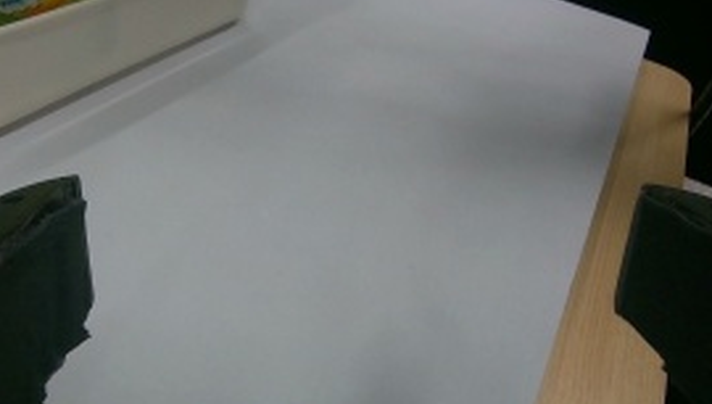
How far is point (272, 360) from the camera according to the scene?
18.3 centimetres

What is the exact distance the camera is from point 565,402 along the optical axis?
217 mm

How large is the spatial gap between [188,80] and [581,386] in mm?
226

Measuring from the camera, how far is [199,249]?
0.21m

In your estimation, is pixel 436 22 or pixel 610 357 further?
pixel 436 22

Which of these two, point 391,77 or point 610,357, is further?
point 391,77

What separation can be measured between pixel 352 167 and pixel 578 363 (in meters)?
0.12

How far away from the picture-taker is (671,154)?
0.37 metres

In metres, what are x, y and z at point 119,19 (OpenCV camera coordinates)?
(-0.107, -0.083, 0.247)

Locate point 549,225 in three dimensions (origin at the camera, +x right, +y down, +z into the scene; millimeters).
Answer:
(87, 11, 271)

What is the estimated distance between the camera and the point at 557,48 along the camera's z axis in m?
0.43

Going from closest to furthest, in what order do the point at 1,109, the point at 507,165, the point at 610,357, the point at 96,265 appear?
the point at 96,265 < the point at 1,109 < the point at 610,357 < the point at 507,165

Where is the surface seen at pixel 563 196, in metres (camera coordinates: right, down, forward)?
(0.100, -0.003, 0.290)

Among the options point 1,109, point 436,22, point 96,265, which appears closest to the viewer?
point 96,265

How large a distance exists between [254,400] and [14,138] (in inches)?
6.02

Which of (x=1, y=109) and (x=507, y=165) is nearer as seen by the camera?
(x=1, y=109)

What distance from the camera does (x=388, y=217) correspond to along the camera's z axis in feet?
0.81

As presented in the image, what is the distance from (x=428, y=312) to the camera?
21.5 centimetres

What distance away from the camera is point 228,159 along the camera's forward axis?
25.0 centimetres

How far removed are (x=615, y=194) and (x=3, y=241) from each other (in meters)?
0.32

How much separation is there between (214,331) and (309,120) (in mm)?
134

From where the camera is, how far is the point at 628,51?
456 millimetres

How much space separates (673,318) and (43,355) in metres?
0.08
